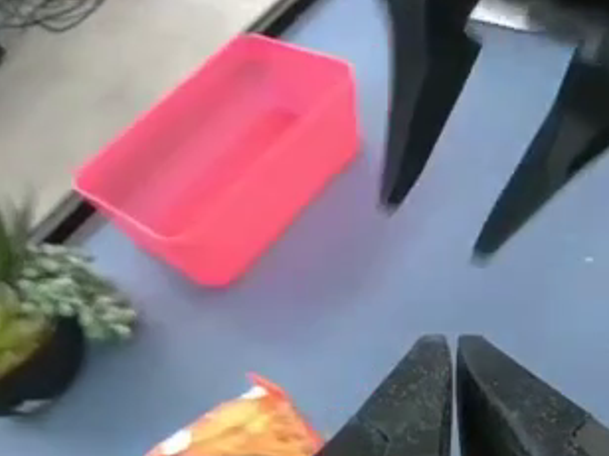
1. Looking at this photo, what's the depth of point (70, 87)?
The camera is 92.2 in from point (70, 87).
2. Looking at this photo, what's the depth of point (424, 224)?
The camera is 17.1 in from point (424, 224).
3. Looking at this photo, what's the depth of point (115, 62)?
The camera is 93.2 in from point (115, 62).
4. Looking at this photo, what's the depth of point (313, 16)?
The camera is 25.3 in from point (313, 16).
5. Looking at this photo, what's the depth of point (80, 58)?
The camera is 96.6 in from point (80, 58).
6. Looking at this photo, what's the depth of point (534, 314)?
The camera is 14.4 in from point (534, 314).
